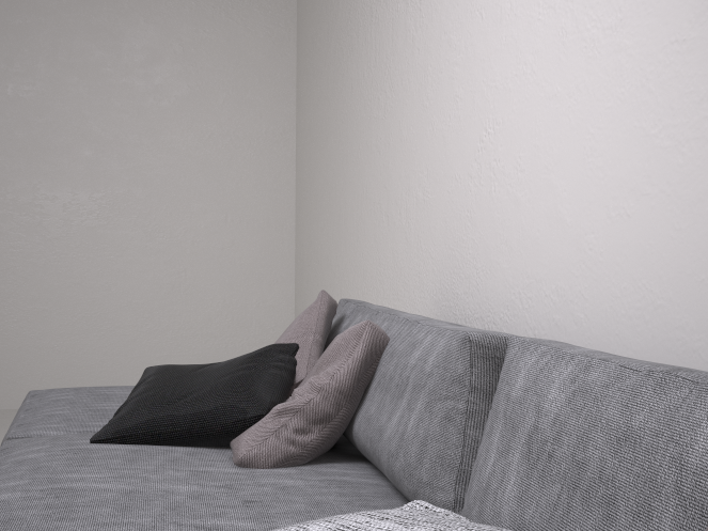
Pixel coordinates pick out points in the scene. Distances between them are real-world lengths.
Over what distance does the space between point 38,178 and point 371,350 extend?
4.39 m

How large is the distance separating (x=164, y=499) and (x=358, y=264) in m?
2.48

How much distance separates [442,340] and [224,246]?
4.60m

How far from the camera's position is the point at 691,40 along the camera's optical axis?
4.72 feet

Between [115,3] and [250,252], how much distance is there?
1.69m

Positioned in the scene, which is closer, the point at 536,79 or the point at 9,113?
the point at 536,79

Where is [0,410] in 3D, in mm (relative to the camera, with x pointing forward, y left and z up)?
(5759, 2060, -855)

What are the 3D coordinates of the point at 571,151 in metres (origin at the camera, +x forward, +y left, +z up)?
(1.88, -0.44, 0.23)

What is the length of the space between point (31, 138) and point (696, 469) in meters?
5.58

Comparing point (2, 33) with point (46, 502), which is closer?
point (46, 502)

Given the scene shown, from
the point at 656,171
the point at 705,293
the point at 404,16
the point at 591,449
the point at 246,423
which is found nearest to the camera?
the point at 591,449

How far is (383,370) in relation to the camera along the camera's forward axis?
6.22ft

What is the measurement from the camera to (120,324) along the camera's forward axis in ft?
19.5

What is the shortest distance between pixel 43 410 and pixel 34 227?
3538mm

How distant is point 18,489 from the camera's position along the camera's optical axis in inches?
67.8

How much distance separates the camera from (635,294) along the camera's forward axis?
1.60 meters

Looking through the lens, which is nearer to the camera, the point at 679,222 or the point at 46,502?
the point at 679,222

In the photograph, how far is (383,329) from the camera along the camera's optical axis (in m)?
2.09

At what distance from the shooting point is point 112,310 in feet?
19.5

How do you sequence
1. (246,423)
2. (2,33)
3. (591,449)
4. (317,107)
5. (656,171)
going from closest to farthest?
(591,449), (656,171), (246,423), (317,107), (2,33)

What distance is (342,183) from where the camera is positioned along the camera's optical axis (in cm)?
447

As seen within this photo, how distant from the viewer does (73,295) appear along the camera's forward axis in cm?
589

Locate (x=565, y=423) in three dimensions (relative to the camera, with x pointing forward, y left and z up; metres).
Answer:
(1.08, -0.25, -0.18)
